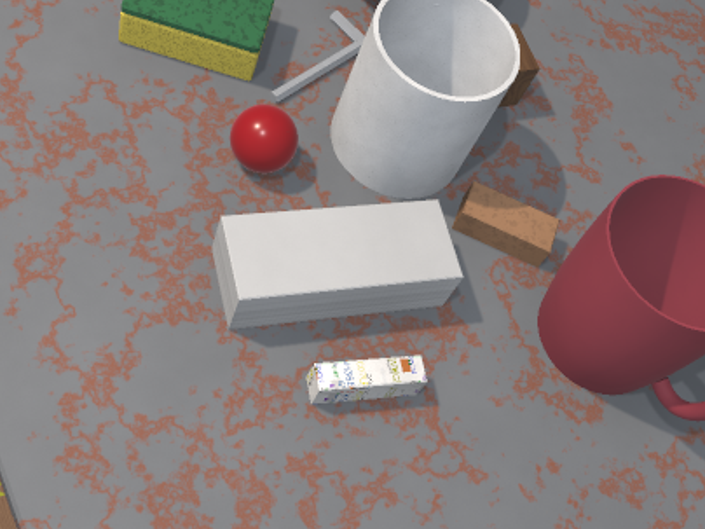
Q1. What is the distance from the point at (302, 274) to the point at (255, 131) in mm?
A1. 93

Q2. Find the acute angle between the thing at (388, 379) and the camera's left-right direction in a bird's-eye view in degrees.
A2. 11

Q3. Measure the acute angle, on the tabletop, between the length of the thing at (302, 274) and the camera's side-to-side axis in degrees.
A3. 14

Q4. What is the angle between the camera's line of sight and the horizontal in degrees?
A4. 57

